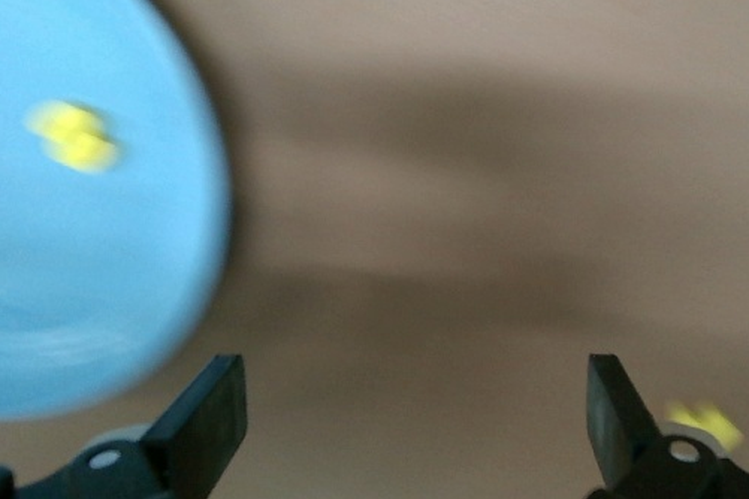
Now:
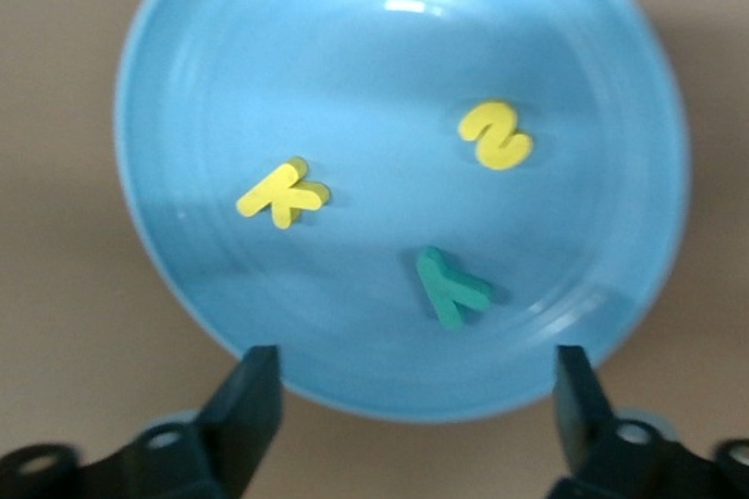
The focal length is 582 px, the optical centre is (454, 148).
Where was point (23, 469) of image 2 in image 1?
on the gripper
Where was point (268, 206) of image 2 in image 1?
out of view
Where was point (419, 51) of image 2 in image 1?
[5, 46]
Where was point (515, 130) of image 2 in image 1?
[98, 130]
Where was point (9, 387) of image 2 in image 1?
out of view
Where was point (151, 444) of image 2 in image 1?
on the gripper
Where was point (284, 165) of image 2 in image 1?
out of view
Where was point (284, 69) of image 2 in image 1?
out of view
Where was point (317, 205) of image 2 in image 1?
out of view
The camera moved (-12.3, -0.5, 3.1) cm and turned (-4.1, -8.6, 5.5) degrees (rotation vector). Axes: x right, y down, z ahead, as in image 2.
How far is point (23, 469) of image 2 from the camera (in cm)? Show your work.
In image 1: it moves with the camera, so can't triangulate
Depth by eye ≈ 9.8 cm
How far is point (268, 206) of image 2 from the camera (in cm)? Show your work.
In image 1: out of view, so can't triangulate
Depth by eye ≈ 22.3 cm
